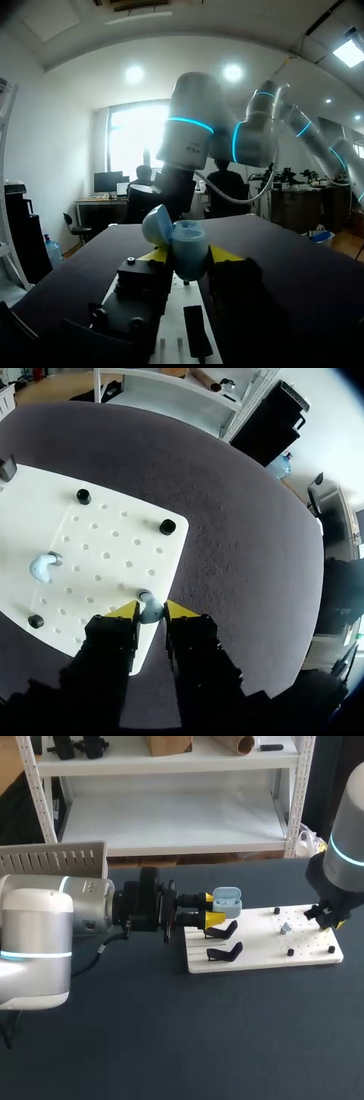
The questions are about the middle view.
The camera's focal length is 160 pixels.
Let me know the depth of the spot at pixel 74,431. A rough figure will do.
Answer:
The spot at pixel 74,431 sits about 5 inches away.
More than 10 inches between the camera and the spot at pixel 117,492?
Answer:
Nope.
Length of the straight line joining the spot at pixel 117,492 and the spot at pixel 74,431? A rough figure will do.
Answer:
Around 5 inches, point to point.
